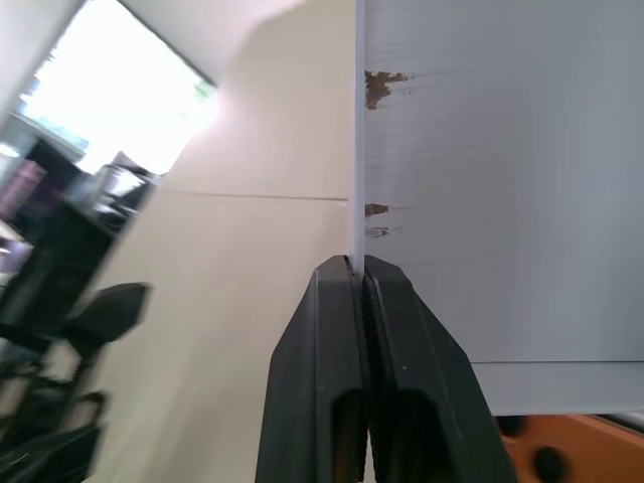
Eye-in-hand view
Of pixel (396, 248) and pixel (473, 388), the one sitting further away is pixel (396, 248).
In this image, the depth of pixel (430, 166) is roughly 0.117 m.
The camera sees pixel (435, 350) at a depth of 0.064 m.
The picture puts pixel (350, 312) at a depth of 0.069 m.
